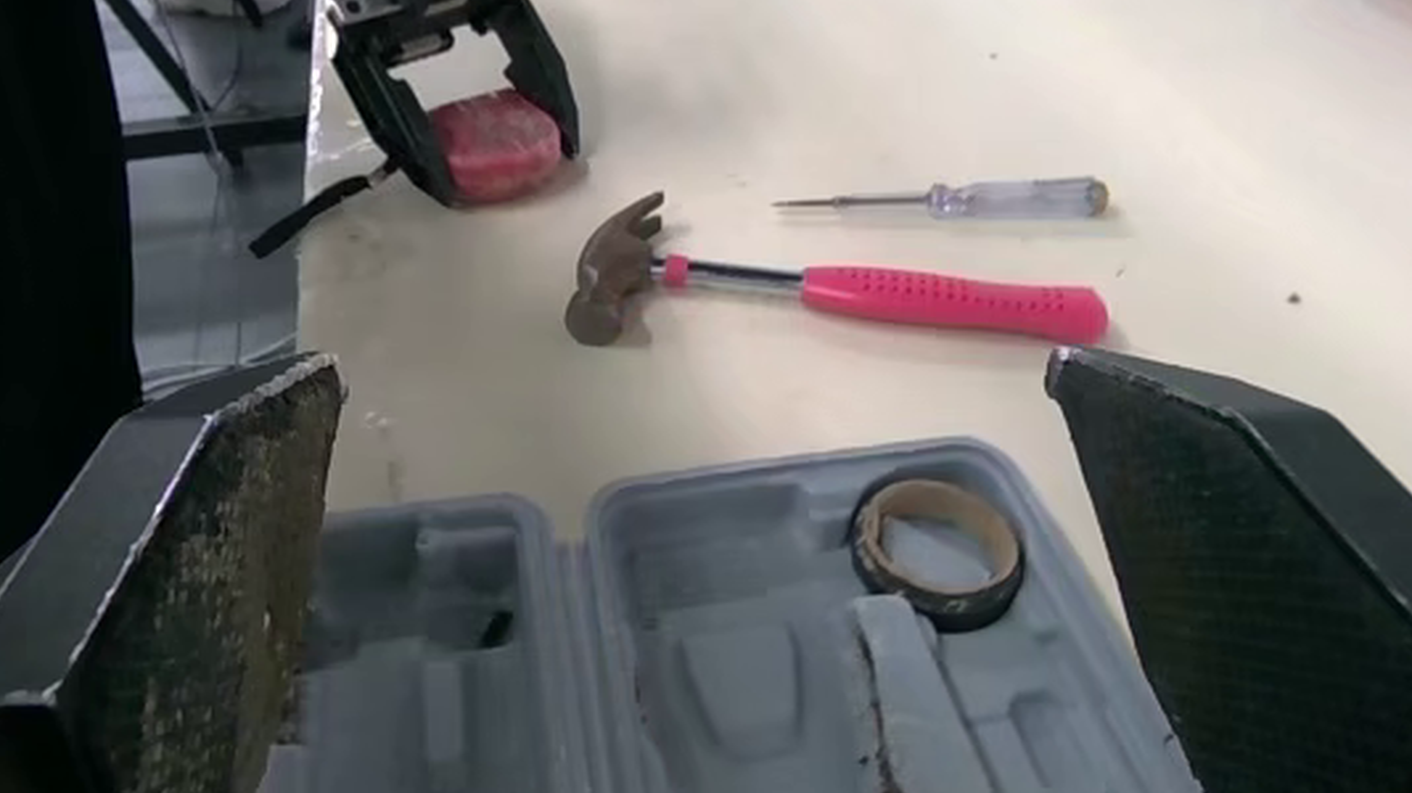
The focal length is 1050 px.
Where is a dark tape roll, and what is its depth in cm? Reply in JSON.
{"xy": [929, 500], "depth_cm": 27.9}
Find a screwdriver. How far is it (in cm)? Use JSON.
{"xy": [1059, 196], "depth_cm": 39.5}
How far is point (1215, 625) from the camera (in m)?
0.08
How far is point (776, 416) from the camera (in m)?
0.32
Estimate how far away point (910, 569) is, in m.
0.27
